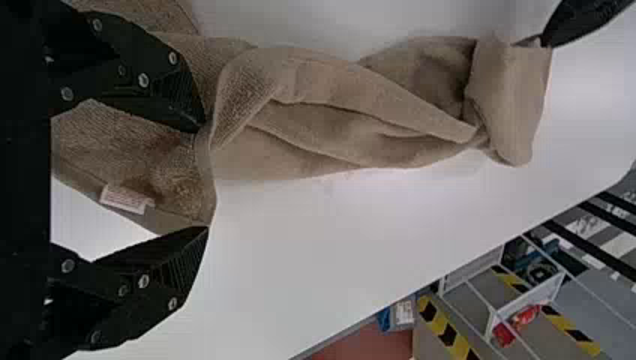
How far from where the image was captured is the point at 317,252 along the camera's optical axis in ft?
1.423

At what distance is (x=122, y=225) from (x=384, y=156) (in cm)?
26.3

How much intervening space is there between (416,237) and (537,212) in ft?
1.039

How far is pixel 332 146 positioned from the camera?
1.013ft

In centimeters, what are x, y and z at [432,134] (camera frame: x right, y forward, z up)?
(11.2, 33.0, 4.5)

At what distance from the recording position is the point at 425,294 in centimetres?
227.4

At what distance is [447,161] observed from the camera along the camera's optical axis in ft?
1.552

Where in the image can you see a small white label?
(125,198)

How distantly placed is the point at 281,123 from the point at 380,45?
5.53 inches

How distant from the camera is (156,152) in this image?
9.99 inches

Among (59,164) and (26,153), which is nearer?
(26,153)

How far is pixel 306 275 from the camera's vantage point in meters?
0.444

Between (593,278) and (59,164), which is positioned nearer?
(59,164)

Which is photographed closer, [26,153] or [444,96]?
[26,153]

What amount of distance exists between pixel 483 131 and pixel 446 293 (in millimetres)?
2165

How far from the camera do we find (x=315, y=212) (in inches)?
15.63

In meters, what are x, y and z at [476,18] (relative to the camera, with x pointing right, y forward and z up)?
(0.177, 0.373, 0.185)

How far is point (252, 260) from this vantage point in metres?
0.390
